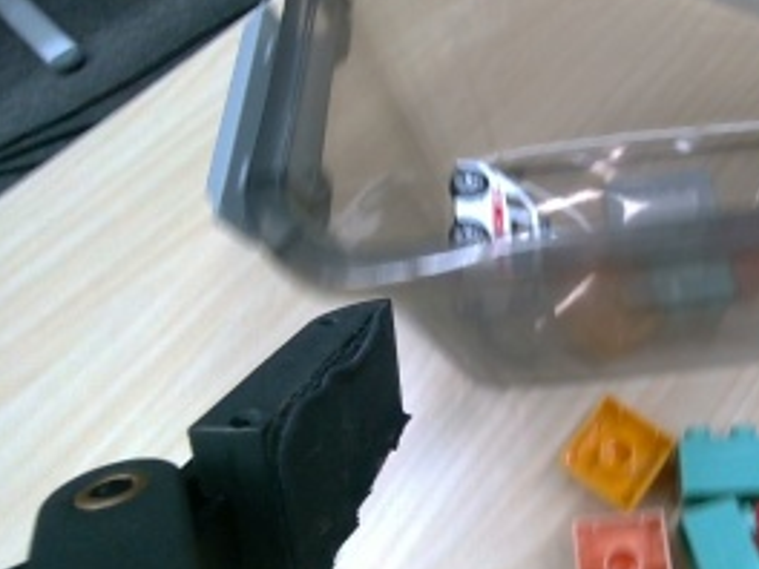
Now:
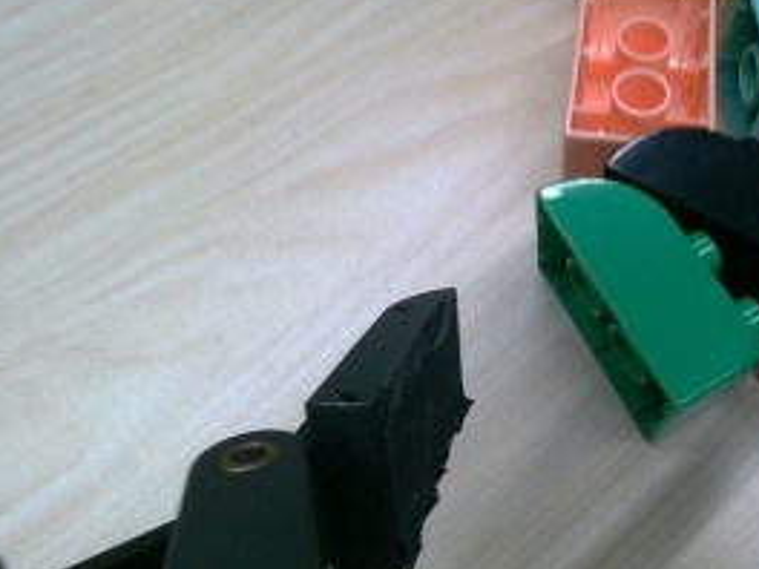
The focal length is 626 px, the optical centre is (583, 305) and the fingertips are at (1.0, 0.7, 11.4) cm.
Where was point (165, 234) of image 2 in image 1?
out of view
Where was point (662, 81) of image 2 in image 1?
out of view
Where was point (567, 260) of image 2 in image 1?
out of view
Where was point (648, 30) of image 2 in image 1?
[623, 556]
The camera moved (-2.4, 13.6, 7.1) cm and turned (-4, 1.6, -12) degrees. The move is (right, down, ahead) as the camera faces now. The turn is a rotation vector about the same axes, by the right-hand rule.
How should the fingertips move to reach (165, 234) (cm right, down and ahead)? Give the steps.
Match in image 1: out of view, so can't triangulate
Depth ≈ 14.4 cm
Right of the camera = (x - centre x) · depth / focal length = (165 - 583) · 14.4 / 626 = -9.6 cm
Down from the camera = (y - centre y) · depth / focal length = (234 - 305) · 14.4 / 626 = -1.6 cm
From the fingertips = (right, down, depth) - fingertips = (-9.6, -1.6, 14.4) - (1.0, 0.7, 11.4) = (-10.6, -2.3, 3.0) cm
If I closed now, would that point be between the fingertips? no
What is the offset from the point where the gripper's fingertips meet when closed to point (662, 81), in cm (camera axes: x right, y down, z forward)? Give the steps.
Match in image 1: out of view, so can't triangulate
Depth ≈ 14.0 cm
Right of the camera = (x - centre x) · depth / focal length = (662 - 583) · 14.0 / 626 = 1.8 cm
Down from the camera = (y - centre y) · depth / focal length = (81 - 305) · 14.0 / 626 = -5.0 cm
From the fingertips = (right, down, depth) - fingertips = (1.8, -5.0, 14.0) - (1.0, 0.7, 11.4) = (0.8, -5.7, 2.6) cm
If I closed now, would that point be between the fingertips? no
